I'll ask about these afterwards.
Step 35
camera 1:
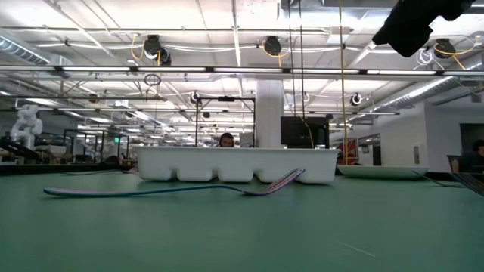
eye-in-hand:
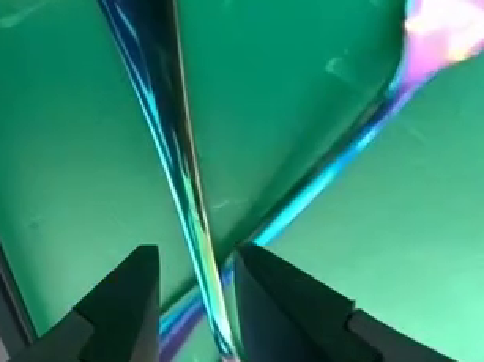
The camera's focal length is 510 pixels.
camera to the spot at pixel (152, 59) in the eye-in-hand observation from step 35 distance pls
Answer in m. 0.113 m
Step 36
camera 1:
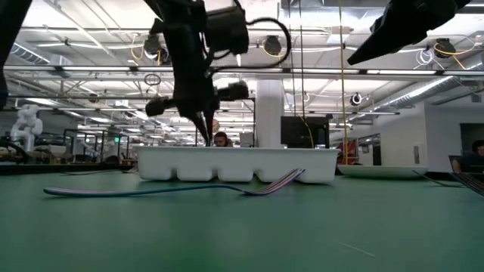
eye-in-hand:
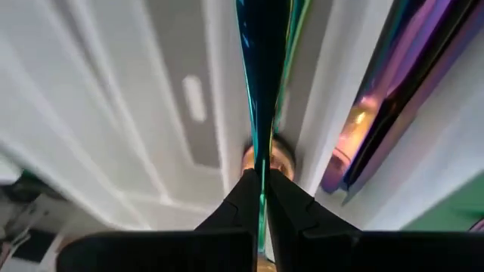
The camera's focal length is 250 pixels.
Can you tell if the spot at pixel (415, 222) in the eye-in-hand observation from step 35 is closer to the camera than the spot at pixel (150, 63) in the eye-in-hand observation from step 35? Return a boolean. false
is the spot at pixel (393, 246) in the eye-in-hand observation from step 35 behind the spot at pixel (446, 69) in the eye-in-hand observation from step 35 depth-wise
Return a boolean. true
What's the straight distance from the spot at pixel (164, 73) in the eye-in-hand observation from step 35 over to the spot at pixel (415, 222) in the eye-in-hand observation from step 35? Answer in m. 0.086 m
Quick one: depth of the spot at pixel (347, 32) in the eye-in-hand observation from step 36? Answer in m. 0.110 m
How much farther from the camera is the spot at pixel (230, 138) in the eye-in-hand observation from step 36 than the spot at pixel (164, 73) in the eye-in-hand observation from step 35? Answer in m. 0.088 m
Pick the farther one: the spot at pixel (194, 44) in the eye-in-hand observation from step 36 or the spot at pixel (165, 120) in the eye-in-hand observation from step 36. the spot at pixel (165, 120) in the eye-in-hand observation from step 36
